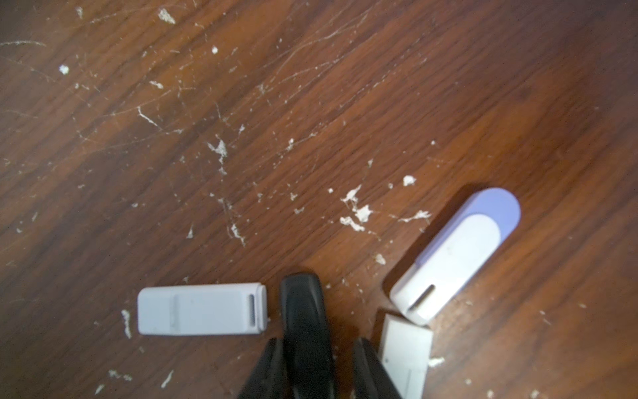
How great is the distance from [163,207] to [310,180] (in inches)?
2.81

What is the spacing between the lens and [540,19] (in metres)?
0.096

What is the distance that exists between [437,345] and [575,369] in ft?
0.183

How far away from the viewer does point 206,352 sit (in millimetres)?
102

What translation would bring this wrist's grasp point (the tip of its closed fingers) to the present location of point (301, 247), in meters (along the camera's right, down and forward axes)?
(-0.008, -0.035, 0.005)

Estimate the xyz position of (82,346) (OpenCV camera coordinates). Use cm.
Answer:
(-11.4, 6.0, 10.7)

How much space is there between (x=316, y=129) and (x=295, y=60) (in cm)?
3.2

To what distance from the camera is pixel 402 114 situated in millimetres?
99

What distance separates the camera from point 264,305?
0.096m

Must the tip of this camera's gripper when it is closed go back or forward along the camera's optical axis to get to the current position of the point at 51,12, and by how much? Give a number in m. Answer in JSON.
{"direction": "forward", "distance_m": 0.018}

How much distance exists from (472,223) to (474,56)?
69 millimetres

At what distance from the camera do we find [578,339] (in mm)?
91

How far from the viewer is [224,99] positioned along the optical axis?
0.106 m

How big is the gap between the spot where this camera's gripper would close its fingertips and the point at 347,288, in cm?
2.3

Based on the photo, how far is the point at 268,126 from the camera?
10.4cm

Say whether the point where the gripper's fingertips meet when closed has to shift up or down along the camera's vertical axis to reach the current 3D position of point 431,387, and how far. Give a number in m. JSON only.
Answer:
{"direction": "down", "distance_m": 0.019}

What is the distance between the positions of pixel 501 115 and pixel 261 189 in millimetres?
110

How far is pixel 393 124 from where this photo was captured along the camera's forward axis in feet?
0.327

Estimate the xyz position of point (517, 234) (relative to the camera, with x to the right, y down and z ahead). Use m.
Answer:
(0.083, 0.009, 0.094)

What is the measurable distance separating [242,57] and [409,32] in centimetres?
7.8

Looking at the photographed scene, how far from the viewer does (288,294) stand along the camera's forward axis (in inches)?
3.65

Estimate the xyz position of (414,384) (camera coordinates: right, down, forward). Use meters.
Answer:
(0.038, 0.065, 0.089)
